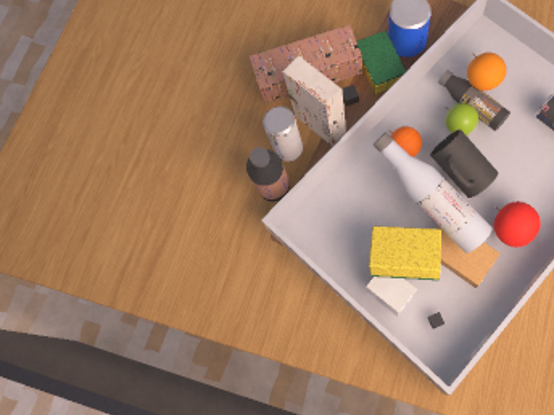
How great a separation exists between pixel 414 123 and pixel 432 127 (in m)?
0.034

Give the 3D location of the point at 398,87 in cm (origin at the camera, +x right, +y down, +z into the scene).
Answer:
(21.5, -21.2, 108.4)

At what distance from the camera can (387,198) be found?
1.100 metres

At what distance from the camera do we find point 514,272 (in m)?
1.033

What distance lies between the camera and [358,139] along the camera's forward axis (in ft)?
3.665

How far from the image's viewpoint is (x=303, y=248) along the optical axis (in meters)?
1.098

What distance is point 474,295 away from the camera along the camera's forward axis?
103.4 centimetres

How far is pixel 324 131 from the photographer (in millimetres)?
1100

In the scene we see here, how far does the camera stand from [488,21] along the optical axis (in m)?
1.165

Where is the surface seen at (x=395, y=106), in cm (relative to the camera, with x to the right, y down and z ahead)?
(22.1, -18.8, 114.4)

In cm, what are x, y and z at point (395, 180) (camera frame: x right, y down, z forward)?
(21.2, -4.7, 110.6)

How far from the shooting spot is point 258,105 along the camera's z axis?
118.8cm

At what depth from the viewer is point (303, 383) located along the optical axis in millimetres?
1671
